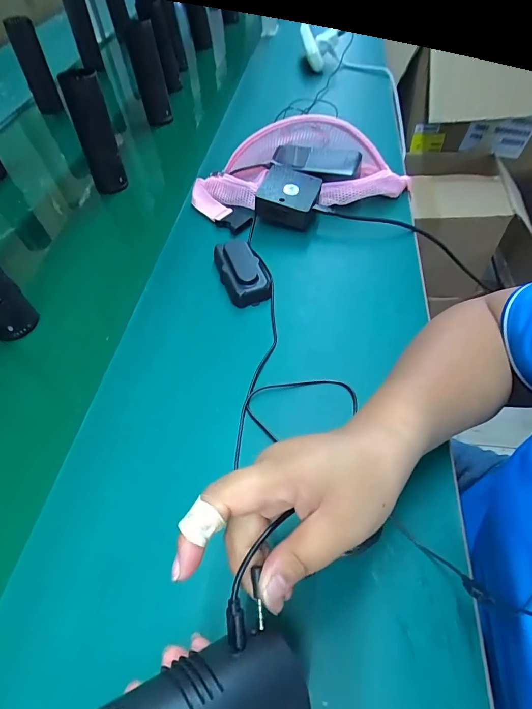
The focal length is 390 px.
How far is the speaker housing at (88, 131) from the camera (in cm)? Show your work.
Edge pixels: (72, 67), (116, 193)
True size ≈ 21.2 cm
Apparent size = √((116 - 72)² + (193 - 67)²) = 133 px
Depth = focal length × true size / apparent size = 390 × 21.2 / 133 = 62.2 cm
